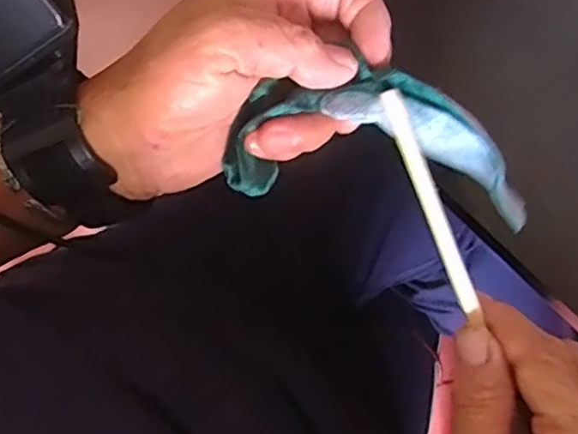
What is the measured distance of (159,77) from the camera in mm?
224

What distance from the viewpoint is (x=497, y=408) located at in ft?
0.78

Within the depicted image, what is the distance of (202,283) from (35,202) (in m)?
0.16

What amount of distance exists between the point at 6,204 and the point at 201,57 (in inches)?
4.30

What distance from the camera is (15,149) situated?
0.24m

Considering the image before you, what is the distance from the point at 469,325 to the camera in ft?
0.83

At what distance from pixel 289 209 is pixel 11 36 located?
22.0 cm

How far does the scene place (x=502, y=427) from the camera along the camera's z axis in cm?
23.5

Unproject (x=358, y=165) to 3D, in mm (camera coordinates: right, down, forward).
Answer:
(45, -33, 402)

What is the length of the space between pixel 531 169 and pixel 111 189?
523 millimetres

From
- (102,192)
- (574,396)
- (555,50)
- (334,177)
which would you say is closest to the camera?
(574,396)

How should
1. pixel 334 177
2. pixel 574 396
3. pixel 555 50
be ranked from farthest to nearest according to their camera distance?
pixel 555 50 → pixel 334 177 → pixel 574 396

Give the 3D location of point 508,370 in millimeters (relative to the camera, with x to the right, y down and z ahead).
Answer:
(83, 58, 242)

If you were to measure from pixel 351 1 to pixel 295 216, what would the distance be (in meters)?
0.18

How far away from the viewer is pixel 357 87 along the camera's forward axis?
0.25 m

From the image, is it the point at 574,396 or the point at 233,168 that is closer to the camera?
the point at 574,396

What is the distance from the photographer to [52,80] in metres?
0.24

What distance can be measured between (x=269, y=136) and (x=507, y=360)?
0.13m

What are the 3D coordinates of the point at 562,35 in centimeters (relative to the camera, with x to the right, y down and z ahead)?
(27.6, -18.3, 63.7)

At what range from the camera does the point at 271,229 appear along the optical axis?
409 millimetres

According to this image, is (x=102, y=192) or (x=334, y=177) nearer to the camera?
(x=102, y=192)

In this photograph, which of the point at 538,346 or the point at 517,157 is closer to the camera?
the point at 538,346

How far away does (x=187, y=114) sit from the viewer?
23.2 cm
